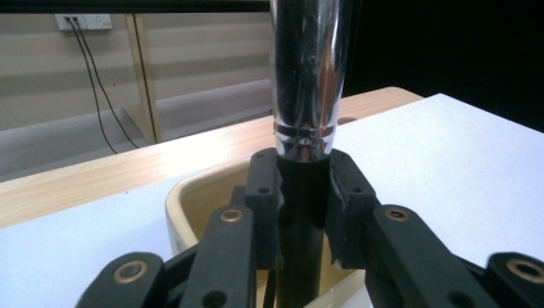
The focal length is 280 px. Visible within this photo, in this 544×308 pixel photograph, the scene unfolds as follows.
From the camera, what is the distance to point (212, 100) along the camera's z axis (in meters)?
1.757

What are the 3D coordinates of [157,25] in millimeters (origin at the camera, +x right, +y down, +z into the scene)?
(-499, -558, 1197)

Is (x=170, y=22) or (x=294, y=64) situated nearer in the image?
(x=294, y=64)

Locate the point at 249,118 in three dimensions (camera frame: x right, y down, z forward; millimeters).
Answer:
(-147, -227, 1793)

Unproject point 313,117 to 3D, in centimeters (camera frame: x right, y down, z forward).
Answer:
(1.1, -1.0, 7.3)

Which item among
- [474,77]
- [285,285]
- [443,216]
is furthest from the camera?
[474,77]

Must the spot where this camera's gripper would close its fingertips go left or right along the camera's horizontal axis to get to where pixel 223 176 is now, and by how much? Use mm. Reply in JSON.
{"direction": "left", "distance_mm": 34}

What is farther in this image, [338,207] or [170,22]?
[170,22]

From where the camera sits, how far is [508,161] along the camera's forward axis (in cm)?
38.0

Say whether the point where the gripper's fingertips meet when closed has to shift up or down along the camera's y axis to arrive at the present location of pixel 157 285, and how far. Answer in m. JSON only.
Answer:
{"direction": "down", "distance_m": 0.019}

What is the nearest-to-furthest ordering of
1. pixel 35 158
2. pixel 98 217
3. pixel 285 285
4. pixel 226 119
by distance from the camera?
pixel 285 285 < pixel 98 217 < pixel 35 158 < pixel 226 119

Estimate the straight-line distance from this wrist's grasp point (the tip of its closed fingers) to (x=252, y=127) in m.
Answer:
0.320

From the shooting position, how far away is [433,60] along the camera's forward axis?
104.1 centimetres

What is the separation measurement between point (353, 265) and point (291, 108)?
4.8 centimetres

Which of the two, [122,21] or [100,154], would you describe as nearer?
[122,21]

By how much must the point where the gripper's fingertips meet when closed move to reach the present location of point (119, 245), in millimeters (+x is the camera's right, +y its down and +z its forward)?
(-130, 65, 105)

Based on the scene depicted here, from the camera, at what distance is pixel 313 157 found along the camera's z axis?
0.079 metres

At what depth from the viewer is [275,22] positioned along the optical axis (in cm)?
7.0

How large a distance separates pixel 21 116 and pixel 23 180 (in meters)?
1.010

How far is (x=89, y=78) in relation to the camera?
1108mm

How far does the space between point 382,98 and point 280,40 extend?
1.847ft

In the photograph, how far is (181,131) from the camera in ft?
5.069

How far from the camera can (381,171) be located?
333mm

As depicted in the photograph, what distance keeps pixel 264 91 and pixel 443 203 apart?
177.8cm

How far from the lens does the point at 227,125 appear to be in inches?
66.52

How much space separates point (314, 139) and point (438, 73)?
3.849ft

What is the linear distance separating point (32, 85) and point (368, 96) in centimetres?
116.3
